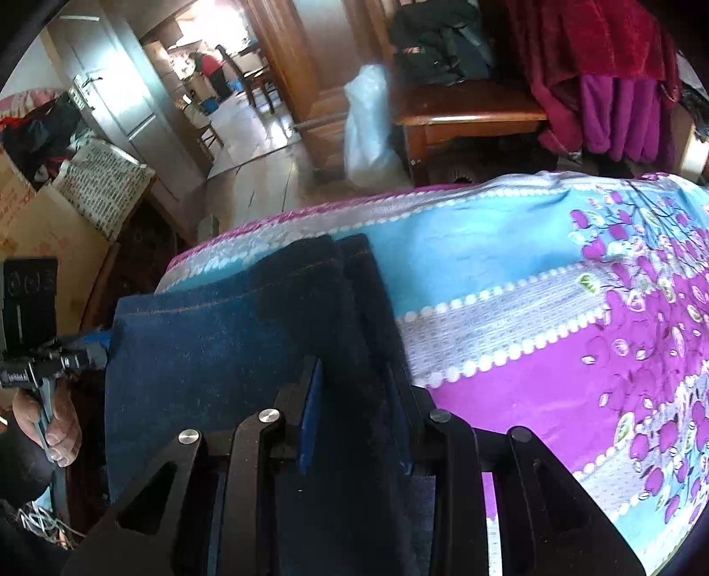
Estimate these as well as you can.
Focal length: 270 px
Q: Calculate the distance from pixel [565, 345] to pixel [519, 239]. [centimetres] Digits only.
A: 8.0
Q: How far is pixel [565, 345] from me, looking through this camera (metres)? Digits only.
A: 0.120
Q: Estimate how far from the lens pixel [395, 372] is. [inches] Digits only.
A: 4.1
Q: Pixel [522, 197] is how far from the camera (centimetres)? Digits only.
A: 18.3
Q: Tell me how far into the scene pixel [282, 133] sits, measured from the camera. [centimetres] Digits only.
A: 163.5
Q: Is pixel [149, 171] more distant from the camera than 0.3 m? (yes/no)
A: yes
